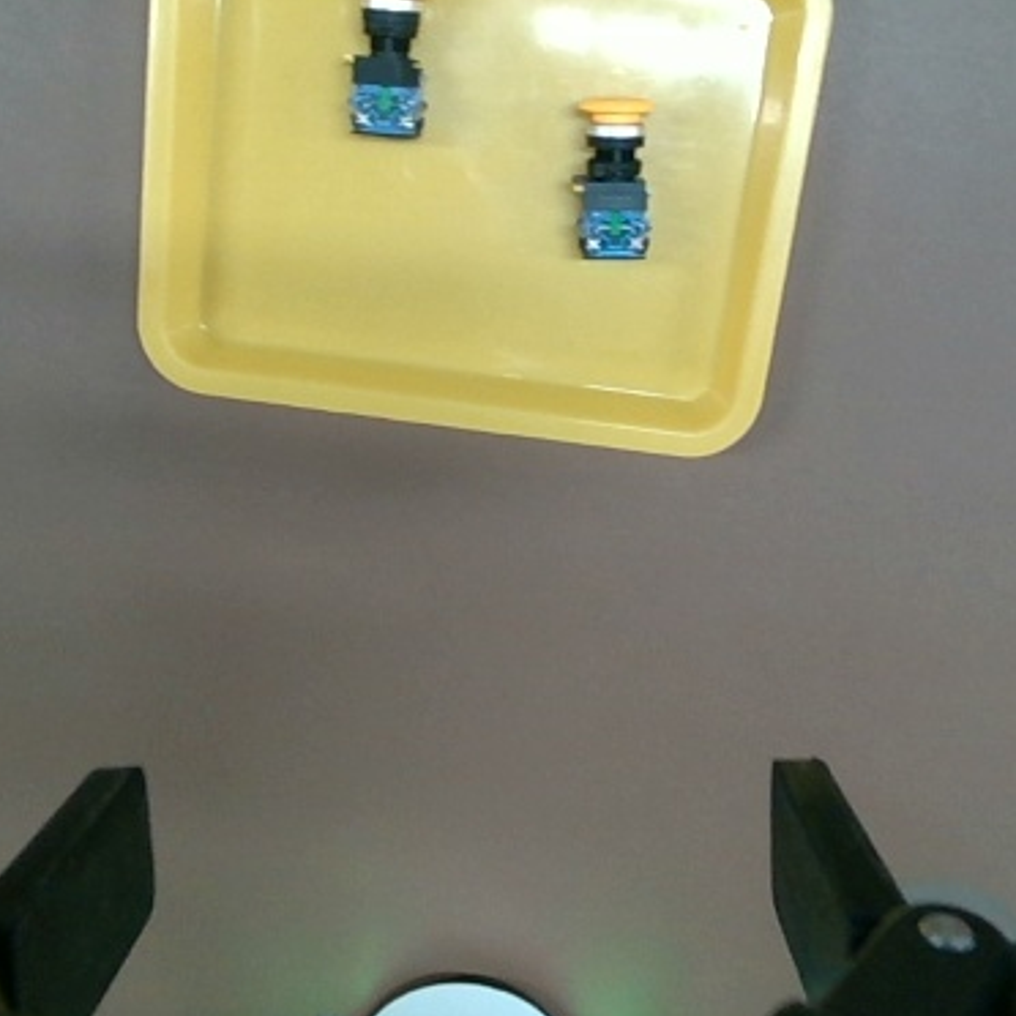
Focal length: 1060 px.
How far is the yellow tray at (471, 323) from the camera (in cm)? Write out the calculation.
Actual span ≈ 33.3 cm
Edges: (145, 120), (798, 203)
Span in pixels = √((798 - 145)² + (203 - 120)²) = 658 px
Distance = focal length · actual span / span in pixels = 1060 · 33.3 / 658 = 53.6 cm
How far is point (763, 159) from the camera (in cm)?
54.2
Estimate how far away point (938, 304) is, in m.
0.56
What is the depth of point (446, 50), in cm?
54.6
